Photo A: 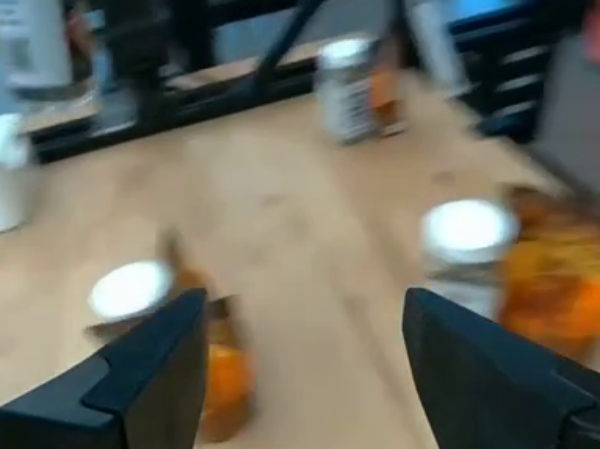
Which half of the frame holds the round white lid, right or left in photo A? Right.
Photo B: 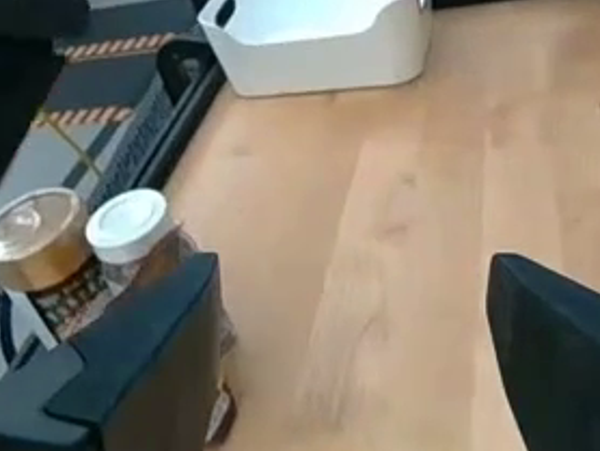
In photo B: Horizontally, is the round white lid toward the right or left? Left.
